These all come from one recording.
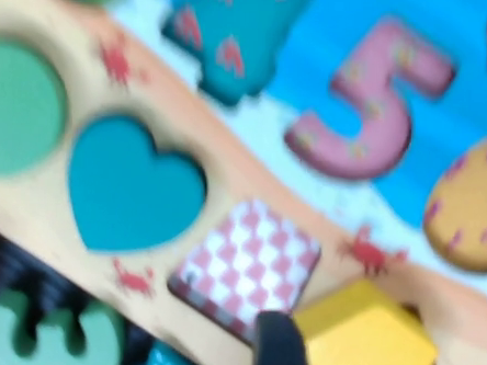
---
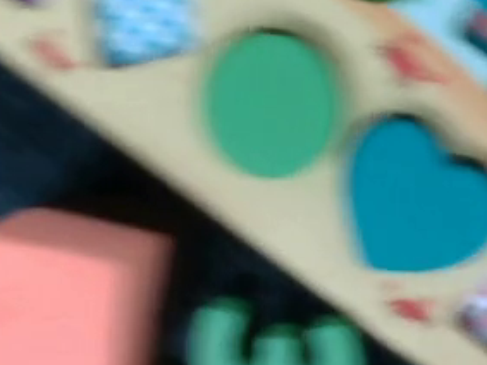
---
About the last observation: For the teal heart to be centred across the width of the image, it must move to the left.
